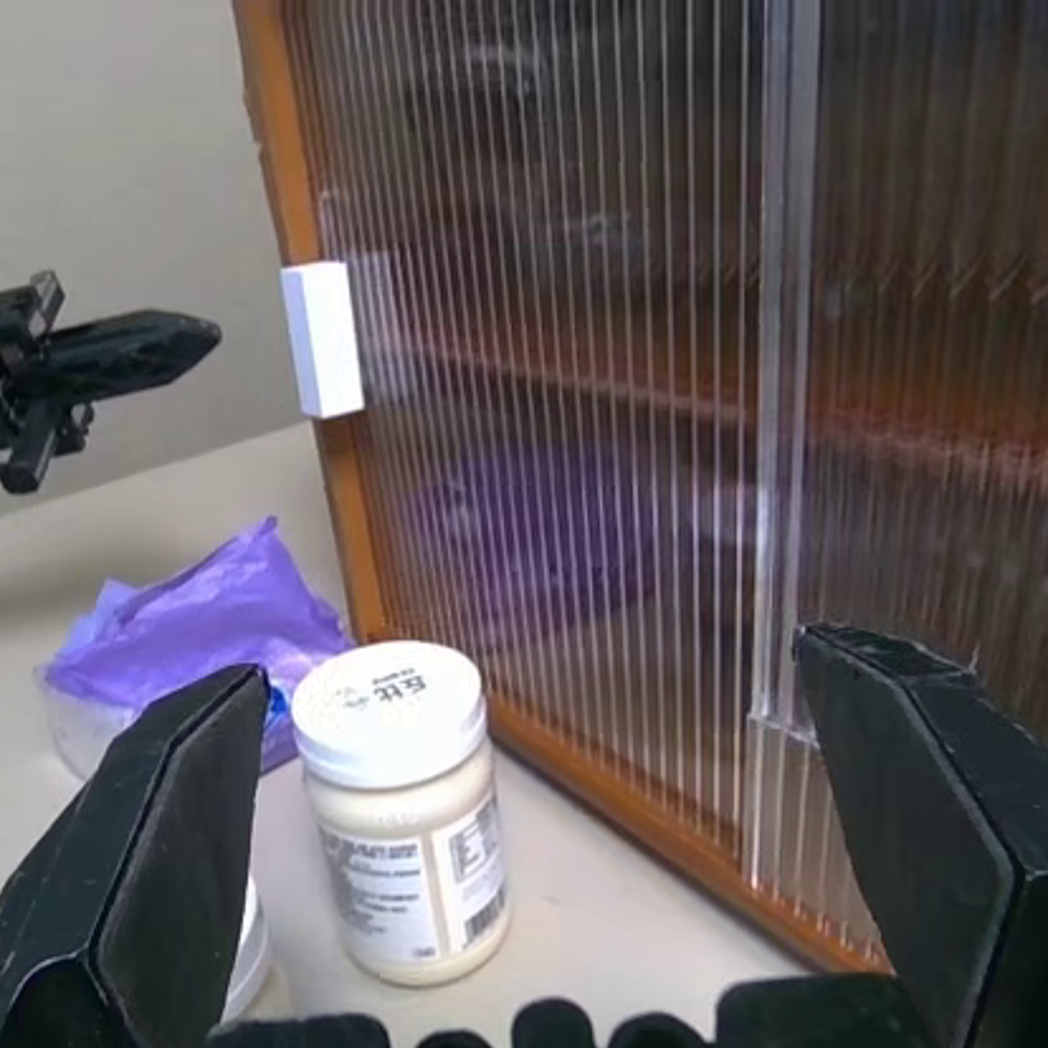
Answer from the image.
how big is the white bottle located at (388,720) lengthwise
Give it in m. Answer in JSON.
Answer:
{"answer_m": 0.096}
